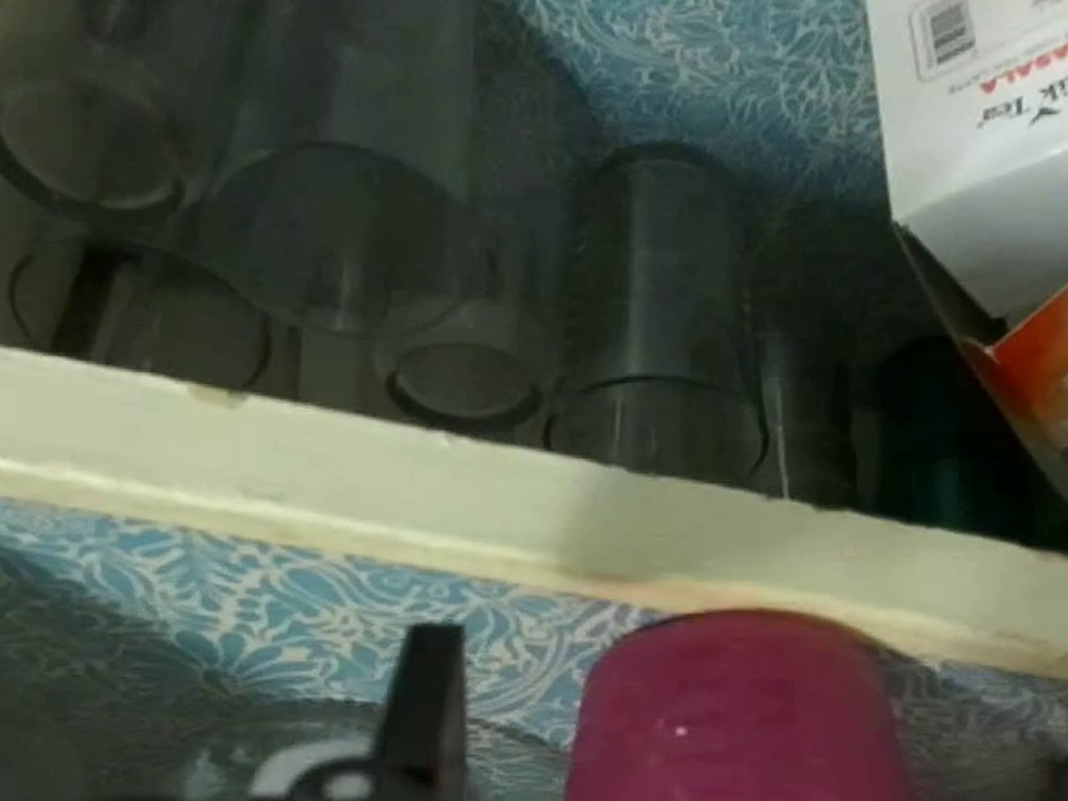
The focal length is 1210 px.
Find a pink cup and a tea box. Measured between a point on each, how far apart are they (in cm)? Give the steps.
Pink cup: pixel (744, 767), depth ≈ 19.5 cm
Tea box: pixel (1058, 118), depth ≈ 35.1 cm
Offset in the image plane ≈ 19.6 cm
Depth offset = 35.1 - 19.5 = 15.6 cm
Distance = √(offset in the image plane² + depth offset²) = √(19.6² + 15.6²) = 25.1 cm
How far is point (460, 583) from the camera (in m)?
0.211
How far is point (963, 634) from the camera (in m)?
0.222
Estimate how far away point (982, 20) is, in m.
0.384
